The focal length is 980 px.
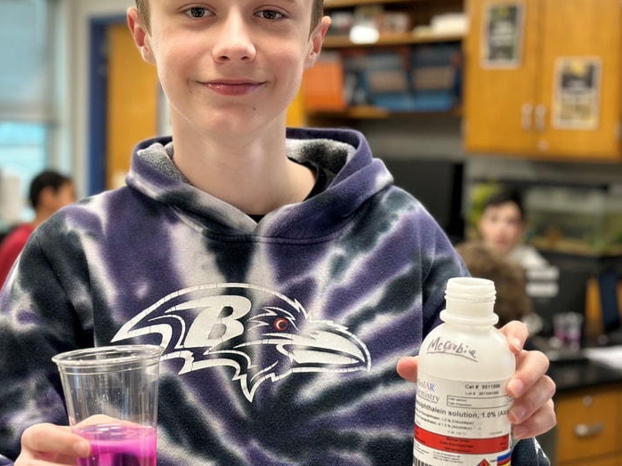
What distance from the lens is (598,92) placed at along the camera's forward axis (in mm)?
5463

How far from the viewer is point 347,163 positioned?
3.86 feet

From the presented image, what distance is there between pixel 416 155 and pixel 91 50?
431 cm

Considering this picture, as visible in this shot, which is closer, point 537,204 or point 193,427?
point 193,427

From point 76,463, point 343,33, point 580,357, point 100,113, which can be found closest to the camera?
point 76,463

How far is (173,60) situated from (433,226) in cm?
37

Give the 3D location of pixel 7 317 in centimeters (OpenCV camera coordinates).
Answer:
(-32, 9, 103)

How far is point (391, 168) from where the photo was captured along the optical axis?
6500mm

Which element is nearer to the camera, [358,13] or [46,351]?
[46,351]

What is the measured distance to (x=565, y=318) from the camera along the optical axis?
390 cm

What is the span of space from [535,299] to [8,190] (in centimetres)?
352

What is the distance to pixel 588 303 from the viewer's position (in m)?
4.94

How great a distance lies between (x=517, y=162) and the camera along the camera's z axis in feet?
21.2

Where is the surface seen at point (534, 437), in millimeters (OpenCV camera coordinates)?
(242, 222, 1087)

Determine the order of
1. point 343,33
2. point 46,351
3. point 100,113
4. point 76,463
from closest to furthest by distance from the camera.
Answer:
point 76,463 < point 46,351 < point 343,33 < point 100,113

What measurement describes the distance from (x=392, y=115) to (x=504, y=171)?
0.85m

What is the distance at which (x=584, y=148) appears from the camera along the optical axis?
5.59m

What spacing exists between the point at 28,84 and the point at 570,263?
256 inches

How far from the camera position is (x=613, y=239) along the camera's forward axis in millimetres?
5646

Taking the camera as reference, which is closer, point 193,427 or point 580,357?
point 193,427

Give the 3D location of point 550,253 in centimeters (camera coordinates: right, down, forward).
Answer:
(136, 12, 569)

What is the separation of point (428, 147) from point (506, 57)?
3.87ft

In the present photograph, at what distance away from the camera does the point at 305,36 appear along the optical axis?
1071 millimetres
